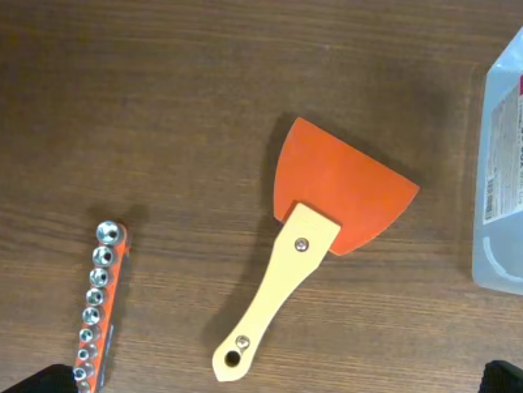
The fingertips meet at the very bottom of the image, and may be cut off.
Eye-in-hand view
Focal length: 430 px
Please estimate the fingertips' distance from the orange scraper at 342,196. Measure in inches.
8.2 in

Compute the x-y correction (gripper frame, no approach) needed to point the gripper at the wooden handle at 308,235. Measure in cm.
1.9 cm right; 5.3 cm down

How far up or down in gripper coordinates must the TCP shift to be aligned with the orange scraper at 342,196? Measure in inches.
1.2 in down

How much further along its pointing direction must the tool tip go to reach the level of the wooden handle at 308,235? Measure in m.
0.186 m

